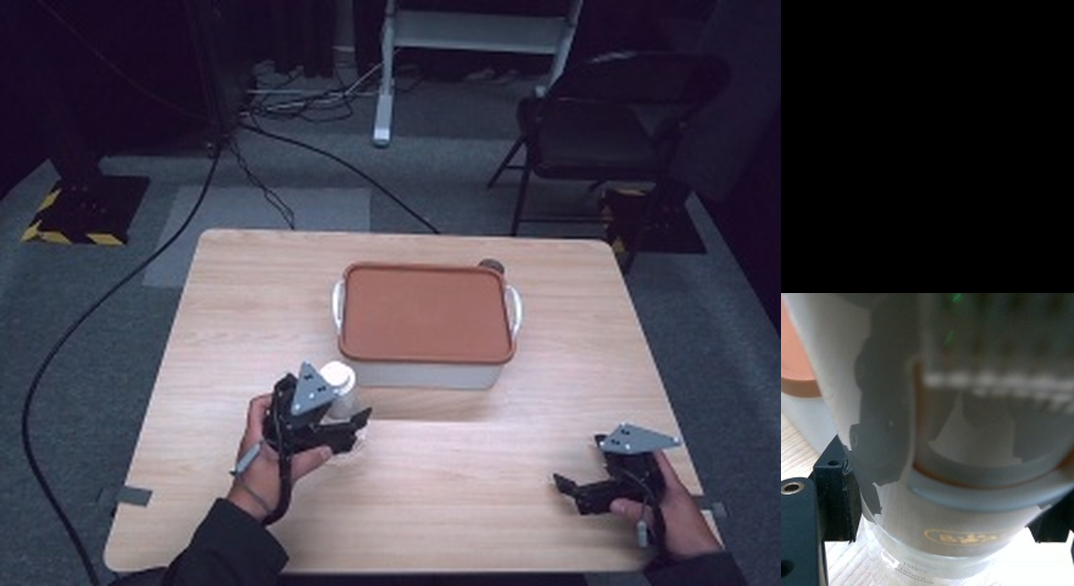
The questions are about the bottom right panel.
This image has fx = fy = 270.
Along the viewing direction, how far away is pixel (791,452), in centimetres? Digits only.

22.3

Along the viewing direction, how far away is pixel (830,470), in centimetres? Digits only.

7.9

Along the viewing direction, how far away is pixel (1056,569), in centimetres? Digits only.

18.0

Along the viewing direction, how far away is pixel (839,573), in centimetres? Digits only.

17.0

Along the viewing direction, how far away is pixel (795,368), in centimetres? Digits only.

14.6

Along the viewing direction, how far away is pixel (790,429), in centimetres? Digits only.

23.8

